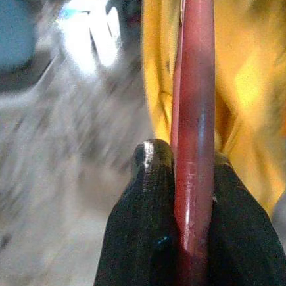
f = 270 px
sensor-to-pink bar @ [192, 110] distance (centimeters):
7
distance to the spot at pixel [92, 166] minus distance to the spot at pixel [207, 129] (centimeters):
101
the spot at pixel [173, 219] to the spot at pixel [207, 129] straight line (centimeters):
2
